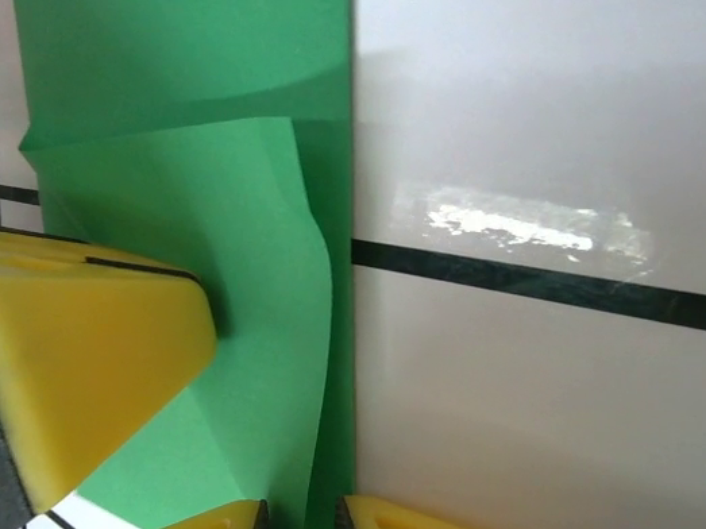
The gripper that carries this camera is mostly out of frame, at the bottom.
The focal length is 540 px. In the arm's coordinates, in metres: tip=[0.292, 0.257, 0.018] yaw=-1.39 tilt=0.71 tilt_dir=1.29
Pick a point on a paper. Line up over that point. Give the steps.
Paper: pixel (224, 203)
Spot straight below the gripper: (312, 519)
Gap right in the image ≈ -0.017 m
Gap up in the image ≈ 0.057 m
Image right, in the arm's axes = (cos(yaw), sin(yaw)) = (cos(-1.39), sin(-1.39)) = (0.180, -0.984)
Image up, in the arm's axes = (-sin(yaw), cos(yaw)) = (0.984, 0.180)
Move = gap right × image right + gap up × image up = -0.017 × (0.180, -0.984) + 0.057 × (0.984, 0.180) = (0.053, 0.027) m
Target = tip + move = (0.292, 0.257) + (0.053, 0.027) = (0.345, 0.284) m
Distance to move = √(0.053² + 0.027²) = 0.059 m
Lined up before moving (within 0.02 m)? 0.059 ≥ 0.02, so no
